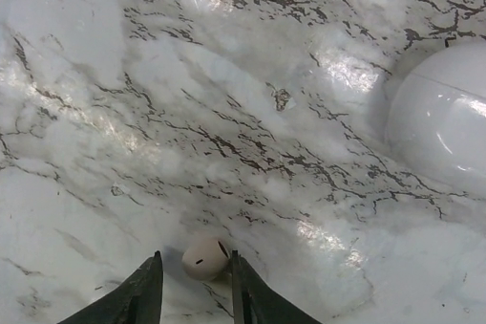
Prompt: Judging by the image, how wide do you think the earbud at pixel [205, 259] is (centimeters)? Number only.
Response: 1.9

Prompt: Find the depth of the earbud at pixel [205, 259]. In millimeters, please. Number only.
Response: 146

